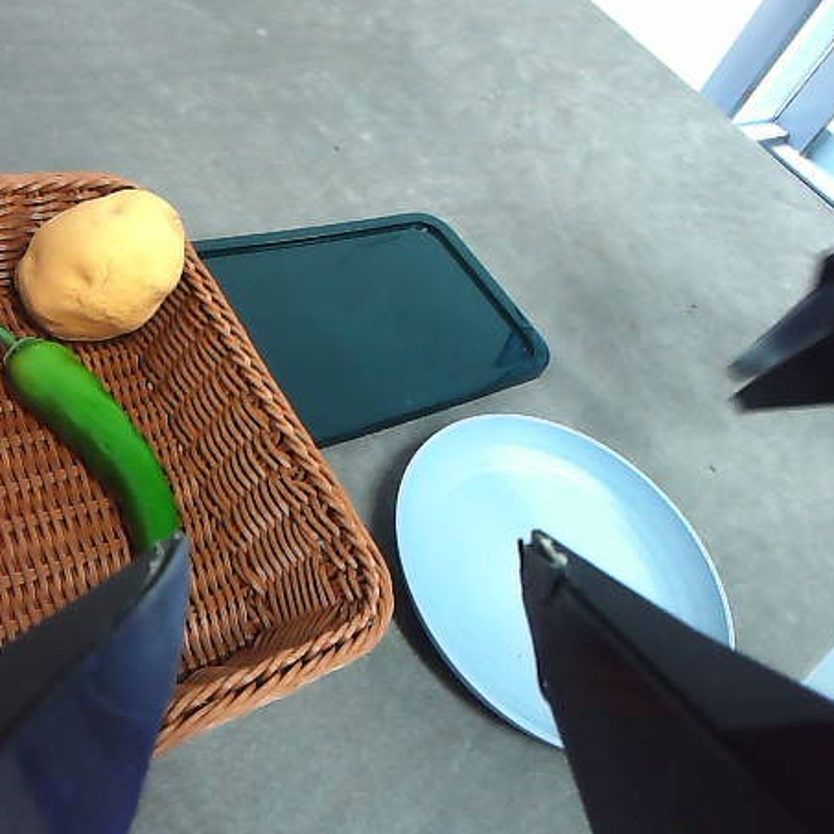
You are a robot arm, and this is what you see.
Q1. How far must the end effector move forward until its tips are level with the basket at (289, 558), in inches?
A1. 9 in

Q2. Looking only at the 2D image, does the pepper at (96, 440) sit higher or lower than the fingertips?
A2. higher

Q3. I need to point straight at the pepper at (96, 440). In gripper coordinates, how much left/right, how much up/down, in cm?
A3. left: 12 cm, down: 8 cm

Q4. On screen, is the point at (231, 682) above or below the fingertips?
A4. below

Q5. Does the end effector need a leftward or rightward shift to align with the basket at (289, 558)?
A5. left

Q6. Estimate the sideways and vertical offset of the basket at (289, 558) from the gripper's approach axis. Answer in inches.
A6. left: 1 in, down: 5 in

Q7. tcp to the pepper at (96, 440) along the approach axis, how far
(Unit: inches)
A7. 10 in

